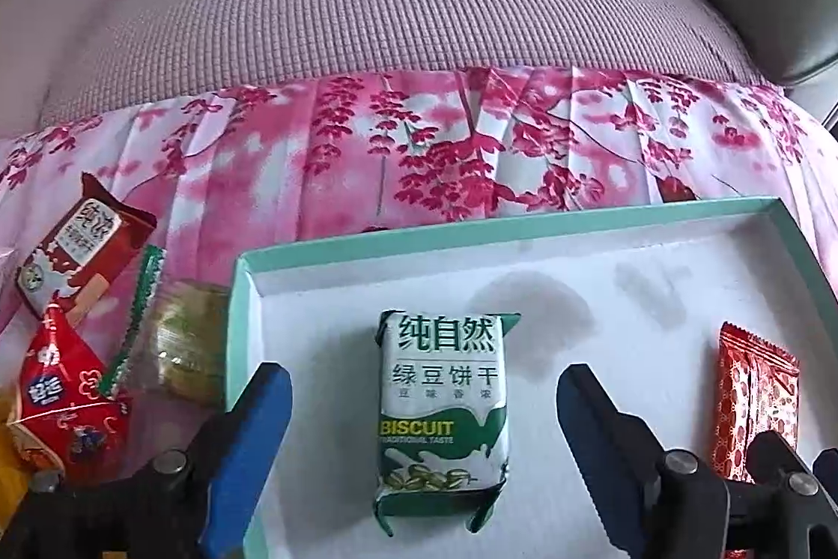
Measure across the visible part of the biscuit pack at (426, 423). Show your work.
True size ≈ 4.1 cm
Edge pixels: (377, 422), (508, 425)
Size in the image = √((508 − 377)² + (425 − 422)²) = 131 px
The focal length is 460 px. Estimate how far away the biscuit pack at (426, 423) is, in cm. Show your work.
Depth = focal length × true size / size in the image = 460 × 4.1 / 131 = 14.4 cm
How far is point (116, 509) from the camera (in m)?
0.060
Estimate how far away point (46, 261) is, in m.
0.172
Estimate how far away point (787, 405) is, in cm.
16.1
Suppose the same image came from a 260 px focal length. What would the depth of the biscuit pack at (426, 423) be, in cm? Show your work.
Depth = focal length × true size / size in the image = 260 × 4.1 / 131 = 8.1 cm
